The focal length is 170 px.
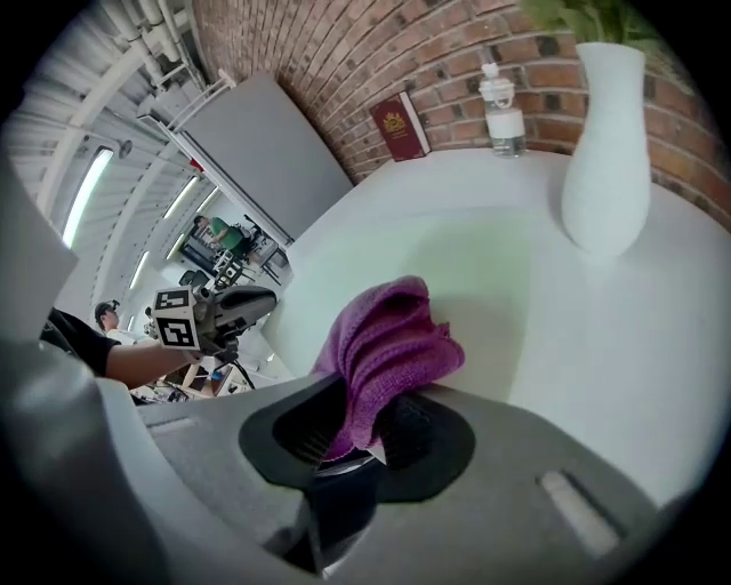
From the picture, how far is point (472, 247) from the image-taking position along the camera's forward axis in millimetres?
206

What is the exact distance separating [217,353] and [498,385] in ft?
1.285

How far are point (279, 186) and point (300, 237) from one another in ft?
1.349

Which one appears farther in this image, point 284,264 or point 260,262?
point 284,264

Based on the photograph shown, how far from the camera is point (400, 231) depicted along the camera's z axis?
1.023 ft

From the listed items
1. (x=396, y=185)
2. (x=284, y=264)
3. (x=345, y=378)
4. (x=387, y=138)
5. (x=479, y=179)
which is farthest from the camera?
(x=284, y=264)

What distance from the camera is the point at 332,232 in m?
0.480

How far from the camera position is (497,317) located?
14.6cm

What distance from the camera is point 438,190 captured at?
32.7 centimetres

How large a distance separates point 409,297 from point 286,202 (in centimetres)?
96.6

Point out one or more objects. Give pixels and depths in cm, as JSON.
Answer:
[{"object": "purple cloth", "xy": [383, 349], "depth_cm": 8.1}, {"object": "pale green mat", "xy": [468, 269], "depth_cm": 19.3}]

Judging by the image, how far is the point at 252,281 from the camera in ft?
10.675

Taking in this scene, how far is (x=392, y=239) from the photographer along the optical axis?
311mm

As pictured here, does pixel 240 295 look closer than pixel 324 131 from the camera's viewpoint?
Yes

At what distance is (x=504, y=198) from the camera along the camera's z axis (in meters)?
0.216

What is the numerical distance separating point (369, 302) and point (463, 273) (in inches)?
6.20

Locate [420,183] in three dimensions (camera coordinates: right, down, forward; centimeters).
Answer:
(15.2, -26.3, 38.4)

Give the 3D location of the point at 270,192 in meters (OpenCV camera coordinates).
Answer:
(-0.465, -0.490, 0.765)
